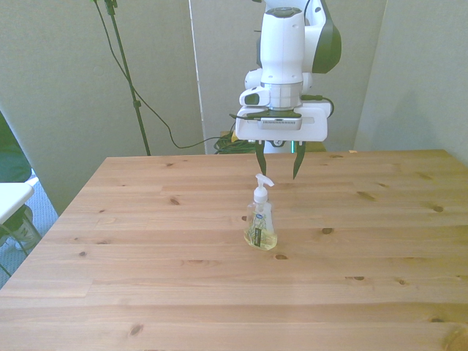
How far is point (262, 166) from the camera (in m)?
0.675
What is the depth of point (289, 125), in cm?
61.2
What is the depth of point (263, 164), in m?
0.673
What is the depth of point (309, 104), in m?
0.598
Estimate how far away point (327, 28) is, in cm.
59.3
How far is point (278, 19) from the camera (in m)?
0.512
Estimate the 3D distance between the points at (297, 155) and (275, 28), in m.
0.263
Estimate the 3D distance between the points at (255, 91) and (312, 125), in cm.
14.0
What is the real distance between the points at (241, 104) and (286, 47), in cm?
13.9
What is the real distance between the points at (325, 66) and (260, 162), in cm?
25.0
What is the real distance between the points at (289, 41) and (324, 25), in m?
0.147
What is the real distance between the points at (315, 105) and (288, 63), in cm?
10.6
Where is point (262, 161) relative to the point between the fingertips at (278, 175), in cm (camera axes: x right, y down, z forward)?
-4.1, -3.3, -2.0
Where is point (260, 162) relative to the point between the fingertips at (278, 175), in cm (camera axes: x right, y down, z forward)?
-4.6, -3.1, -1.8
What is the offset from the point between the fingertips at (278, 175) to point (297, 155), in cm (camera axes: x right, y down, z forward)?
3.4, -4.6, -4.4
